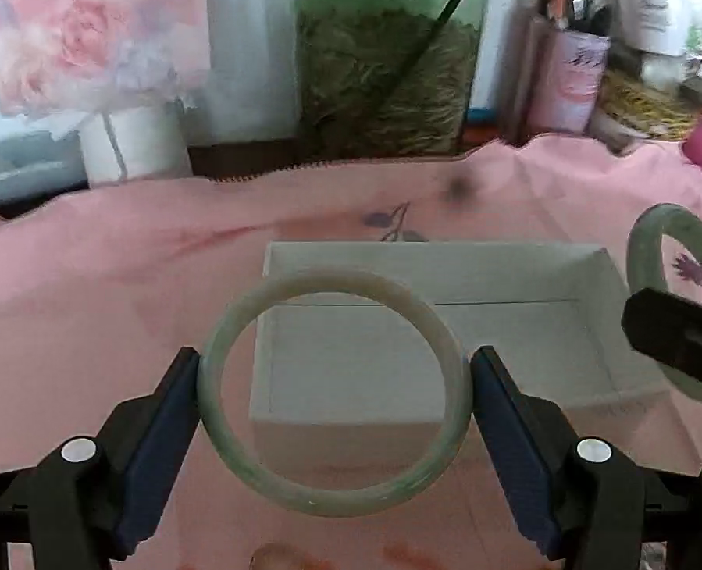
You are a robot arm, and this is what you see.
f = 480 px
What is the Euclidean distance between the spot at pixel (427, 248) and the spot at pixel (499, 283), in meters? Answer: Roughly 0.045 meters
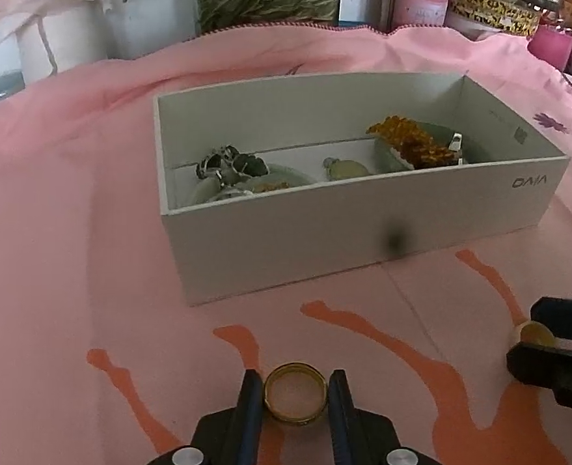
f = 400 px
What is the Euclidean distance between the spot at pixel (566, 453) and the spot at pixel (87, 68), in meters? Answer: Roughly 0.338 meters
